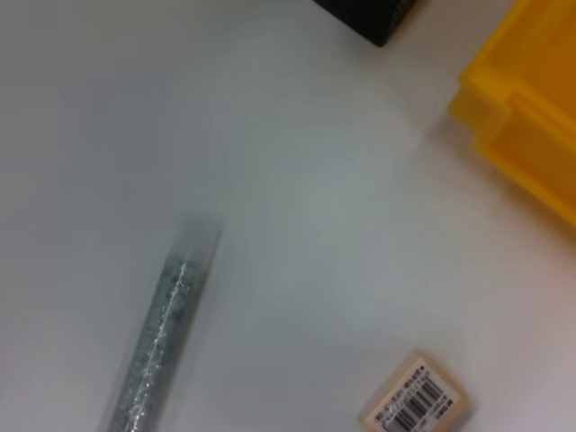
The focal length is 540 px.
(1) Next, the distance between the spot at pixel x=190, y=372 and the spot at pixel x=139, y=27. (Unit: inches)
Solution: I get 5.2 in.
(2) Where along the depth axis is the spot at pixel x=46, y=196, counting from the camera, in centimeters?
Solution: I'd estimate 20.2 cm.
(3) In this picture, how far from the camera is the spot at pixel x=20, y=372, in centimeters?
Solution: The camera is 19.2 cm from the spot at pixel x=20, y=372.
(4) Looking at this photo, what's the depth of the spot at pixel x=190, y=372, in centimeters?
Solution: Around 19.2 cm.
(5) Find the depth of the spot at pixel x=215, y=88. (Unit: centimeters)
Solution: Close to 20.8 cm.
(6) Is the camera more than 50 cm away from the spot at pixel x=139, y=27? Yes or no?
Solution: No
